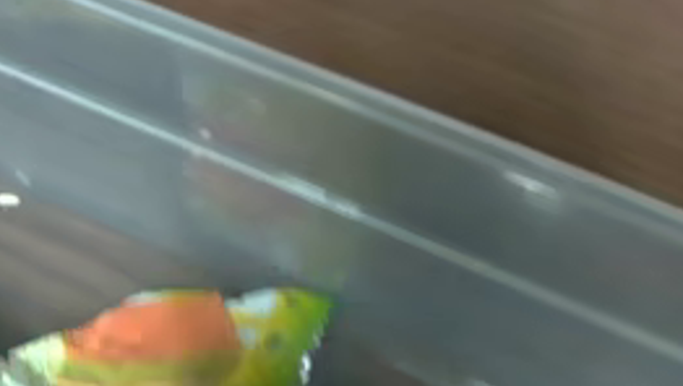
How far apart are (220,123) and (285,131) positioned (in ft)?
0.044

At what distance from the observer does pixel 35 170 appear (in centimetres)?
21.0

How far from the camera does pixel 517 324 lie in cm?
18.0

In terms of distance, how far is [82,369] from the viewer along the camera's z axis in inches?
7.49

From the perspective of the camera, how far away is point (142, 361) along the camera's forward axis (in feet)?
0.630

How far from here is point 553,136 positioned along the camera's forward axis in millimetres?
258

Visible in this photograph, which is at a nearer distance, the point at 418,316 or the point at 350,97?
the point at 350,97

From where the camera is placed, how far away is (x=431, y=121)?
5.48 inches

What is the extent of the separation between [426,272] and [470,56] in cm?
10.9

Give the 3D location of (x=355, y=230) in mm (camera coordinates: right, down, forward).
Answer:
(2, 8, 172)

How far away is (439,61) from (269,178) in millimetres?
113

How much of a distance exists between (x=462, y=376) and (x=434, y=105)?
0.269 ft

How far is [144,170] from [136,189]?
13 mm

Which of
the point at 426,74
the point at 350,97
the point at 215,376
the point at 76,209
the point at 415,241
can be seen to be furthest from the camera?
the point at 426,74

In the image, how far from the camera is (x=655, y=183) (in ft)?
0.836

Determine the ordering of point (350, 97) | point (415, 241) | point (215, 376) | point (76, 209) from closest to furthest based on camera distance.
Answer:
point (350, 97) < point (415, 241) < point (215, 376) < point (76, 209)

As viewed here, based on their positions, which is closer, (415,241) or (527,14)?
(415,241)

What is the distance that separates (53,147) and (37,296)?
0.044m

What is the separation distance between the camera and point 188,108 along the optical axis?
15.5 cm

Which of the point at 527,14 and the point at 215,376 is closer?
the point at 215,376

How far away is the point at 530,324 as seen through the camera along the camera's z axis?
177 mm

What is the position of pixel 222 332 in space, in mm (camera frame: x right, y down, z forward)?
(-28, 33, 196)

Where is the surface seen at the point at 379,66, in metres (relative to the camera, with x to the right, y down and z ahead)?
(0.010, -0.037, 0.260)
